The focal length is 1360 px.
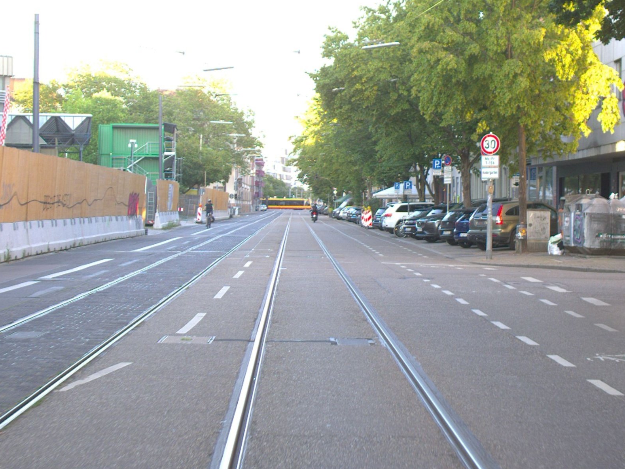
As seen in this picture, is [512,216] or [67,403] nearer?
[67,403]

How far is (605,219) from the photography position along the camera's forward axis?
1469 inches

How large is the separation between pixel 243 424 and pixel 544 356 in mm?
5334

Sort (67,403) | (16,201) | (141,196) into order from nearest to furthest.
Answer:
(67,403)
(16,201)
(141,196)

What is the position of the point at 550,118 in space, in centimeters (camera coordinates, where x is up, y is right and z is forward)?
(342, 708, 4053)

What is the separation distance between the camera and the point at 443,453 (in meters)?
8.23

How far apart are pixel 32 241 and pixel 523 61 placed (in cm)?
1464

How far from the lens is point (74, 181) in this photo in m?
44.4

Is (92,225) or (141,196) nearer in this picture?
(92,225)

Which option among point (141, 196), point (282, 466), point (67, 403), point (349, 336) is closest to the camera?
point (282, 466)

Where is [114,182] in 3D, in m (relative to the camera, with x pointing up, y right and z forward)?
(2.09, -8.03, 54.79)

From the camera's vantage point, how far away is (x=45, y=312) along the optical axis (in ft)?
57.1

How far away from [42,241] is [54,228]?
2169mm

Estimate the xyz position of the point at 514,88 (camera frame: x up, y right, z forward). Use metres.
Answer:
(4.11, 5.72, 38.46)

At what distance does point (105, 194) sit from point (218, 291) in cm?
3143

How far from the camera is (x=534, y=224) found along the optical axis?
1605 inches

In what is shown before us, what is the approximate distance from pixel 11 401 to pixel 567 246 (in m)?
32.0

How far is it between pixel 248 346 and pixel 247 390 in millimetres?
2951

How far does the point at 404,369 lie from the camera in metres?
12.2

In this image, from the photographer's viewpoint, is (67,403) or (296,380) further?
(296,380)

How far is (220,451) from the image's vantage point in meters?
8.13

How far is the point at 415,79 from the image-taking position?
5310 centimetres

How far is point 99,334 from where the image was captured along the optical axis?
14737 mm
